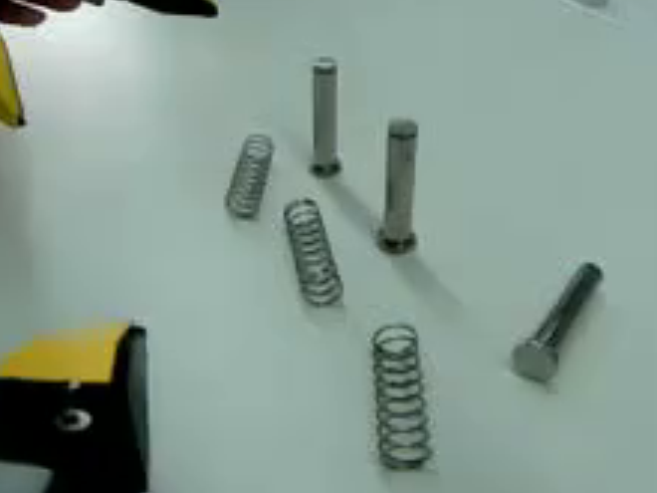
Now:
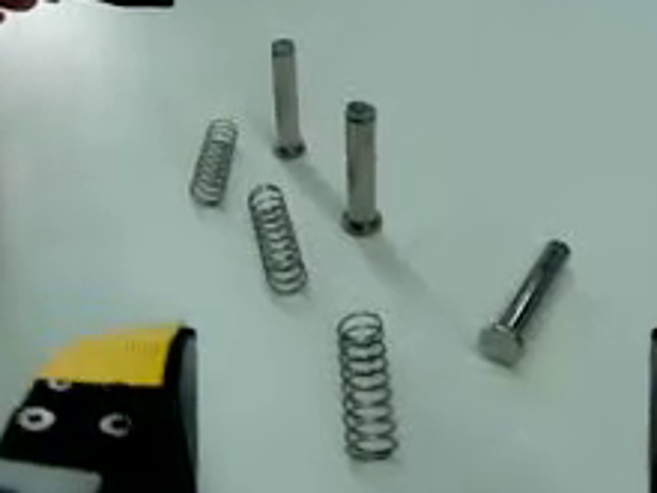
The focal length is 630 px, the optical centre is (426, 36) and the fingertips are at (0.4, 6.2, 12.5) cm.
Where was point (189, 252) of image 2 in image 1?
[223, 261]
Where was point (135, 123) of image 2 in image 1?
[173, 134]
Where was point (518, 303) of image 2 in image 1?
[551, 321]
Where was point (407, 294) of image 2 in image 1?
[441, 310]
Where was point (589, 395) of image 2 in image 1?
[620, 411]
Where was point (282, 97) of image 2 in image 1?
[320, 116]
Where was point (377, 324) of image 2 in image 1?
[413, 336]
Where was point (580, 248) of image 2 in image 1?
[610, 270]
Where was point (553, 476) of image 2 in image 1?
[583, 489]
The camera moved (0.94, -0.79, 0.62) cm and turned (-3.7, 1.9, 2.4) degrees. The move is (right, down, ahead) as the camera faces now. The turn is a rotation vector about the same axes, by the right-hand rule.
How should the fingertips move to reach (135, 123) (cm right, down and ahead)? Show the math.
In image 1: (173, 134)
Lens distortion: too large to triangulate
Estimated depth ≈ 31.6 cm
Right of the camera ≈ -15.9 cm
Down from the camera ≈ 4.8 cm
From the fingertips = (right, down, depth) - fingertips = (-15.9, 4.8, 31.6) - (0.4, 6.2, 12.5) = (-16.3, -1.4, 19.1) cm
Between the fingers? no
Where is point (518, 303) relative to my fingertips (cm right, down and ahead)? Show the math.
In image 1: (551, 321)
Lens distortion: too large to triangulate
Estimated depth ≈ 20.2 cm
Right of the camera ≈ 3.2 cm
Down from the camera ≈ 9.2 cm
From the fingertips = (right, down, depth) - fingertips = (3.2, 9.2, 20.2) - (0.4, 6.2, 12.5) = (2.8, 3.0, 7.7) cm
Between the fingers? no
